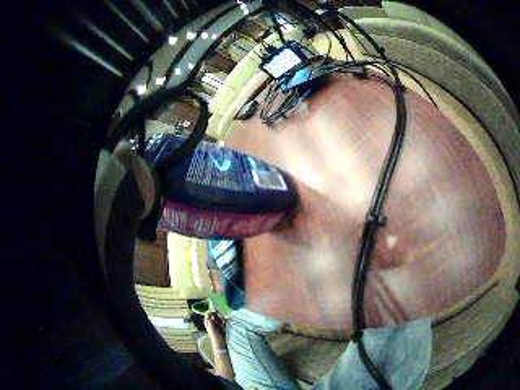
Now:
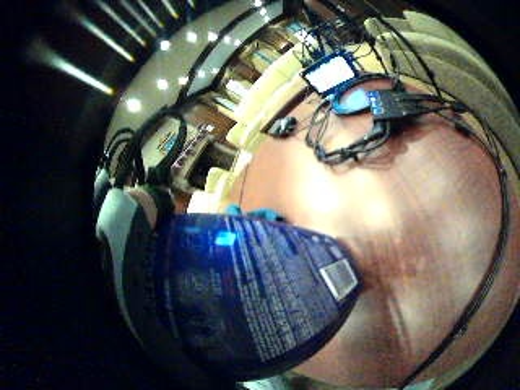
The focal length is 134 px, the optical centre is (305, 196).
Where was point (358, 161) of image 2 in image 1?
[287, 119]
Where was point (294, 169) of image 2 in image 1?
[254, 138]
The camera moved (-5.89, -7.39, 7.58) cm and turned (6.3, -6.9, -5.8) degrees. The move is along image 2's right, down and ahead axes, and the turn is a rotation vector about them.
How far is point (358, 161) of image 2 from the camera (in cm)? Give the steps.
Match in image 1: (287, 119)
Lens distortion: too large to triangulate
Depth by eye ~ 16.5 cm
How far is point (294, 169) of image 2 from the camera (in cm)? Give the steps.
Match in image 1: (254, 138)
Lens distortion: too large to triangulate
Depth by eye ~ 26.3 cm
